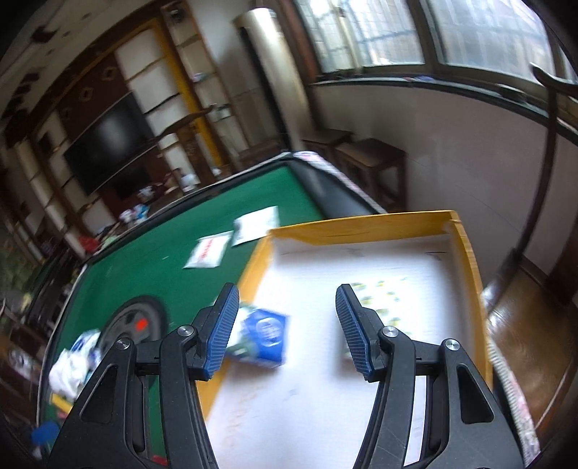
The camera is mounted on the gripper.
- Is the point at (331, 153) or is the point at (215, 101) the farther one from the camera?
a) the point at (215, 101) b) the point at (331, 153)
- a
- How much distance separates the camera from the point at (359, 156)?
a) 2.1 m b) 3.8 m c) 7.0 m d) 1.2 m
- d
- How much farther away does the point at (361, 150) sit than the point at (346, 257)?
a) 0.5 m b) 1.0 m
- b
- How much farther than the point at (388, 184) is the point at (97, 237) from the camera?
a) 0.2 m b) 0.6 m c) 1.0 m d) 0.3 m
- c
